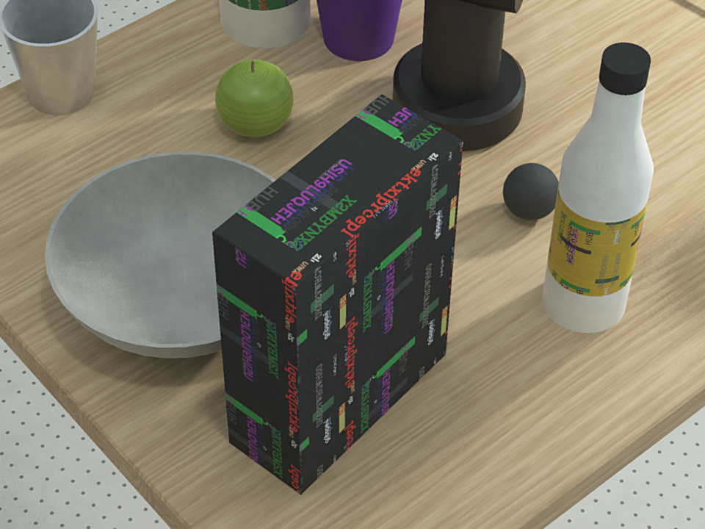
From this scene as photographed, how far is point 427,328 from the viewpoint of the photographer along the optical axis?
43.57 inches

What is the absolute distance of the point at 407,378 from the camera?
3.688 feet

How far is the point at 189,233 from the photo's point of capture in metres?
1.221

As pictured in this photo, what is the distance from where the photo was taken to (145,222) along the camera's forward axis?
1217 mm

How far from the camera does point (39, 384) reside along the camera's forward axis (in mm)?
2168

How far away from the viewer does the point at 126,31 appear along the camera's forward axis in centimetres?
138.2

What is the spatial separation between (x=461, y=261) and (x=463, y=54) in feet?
0.515

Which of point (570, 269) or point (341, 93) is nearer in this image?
point (570, 269)

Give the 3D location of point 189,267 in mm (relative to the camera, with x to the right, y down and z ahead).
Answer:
(-119, 2, 1204)

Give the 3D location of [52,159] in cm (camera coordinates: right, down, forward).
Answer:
(-23.2, -8.1, 128.2)

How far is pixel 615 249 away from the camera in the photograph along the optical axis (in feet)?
3.634

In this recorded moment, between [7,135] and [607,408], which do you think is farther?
[7,135]

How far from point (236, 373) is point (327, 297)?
0.107m

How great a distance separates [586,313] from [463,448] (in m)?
0.136

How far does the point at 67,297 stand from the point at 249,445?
0.169 metres

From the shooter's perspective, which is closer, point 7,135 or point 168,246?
point 168,246

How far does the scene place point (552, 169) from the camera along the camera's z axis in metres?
1.280
